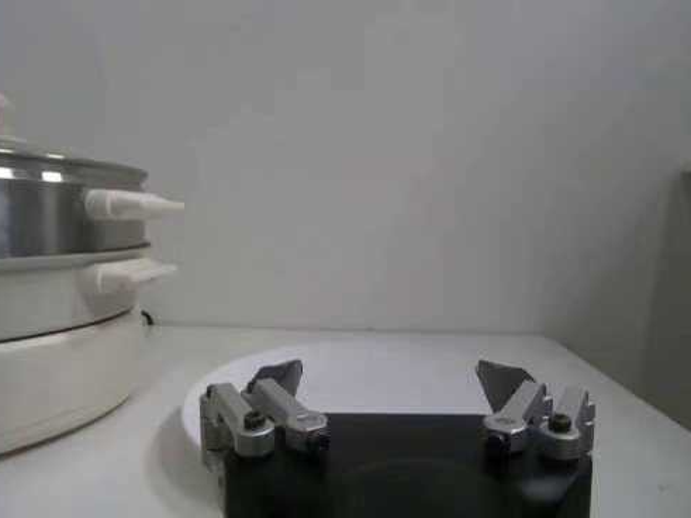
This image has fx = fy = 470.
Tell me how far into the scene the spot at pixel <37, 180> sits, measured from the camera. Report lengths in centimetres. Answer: 34.0 centimetres.
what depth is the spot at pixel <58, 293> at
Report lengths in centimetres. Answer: 35.7 centimetres.
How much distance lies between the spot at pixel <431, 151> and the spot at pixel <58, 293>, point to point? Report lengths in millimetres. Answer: 532 millimetres.
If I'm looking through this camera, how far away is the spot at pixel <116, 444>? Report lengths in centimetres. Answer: 37.4 centimetres.
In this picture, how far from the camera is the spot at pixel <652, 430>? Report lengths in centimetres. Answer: 41.9 centimetres.
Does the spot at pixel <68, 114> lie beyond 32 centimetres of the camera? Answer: Yep.
